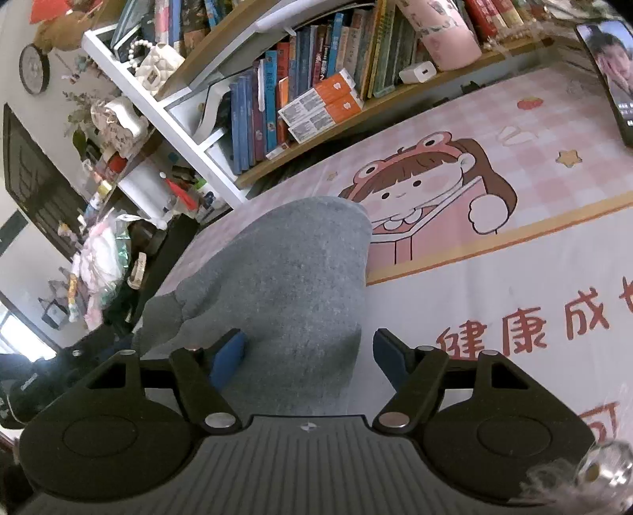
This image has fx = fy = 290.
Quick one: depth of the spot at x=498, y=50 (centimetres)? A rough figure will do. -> 29 cm.
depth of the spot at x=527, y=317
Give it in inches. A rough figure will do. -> 5 in.
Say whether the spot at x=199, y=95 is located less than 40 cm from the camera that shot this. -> No.
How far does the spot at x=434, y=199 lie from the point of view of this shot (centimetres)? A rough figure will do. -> 24 cm.
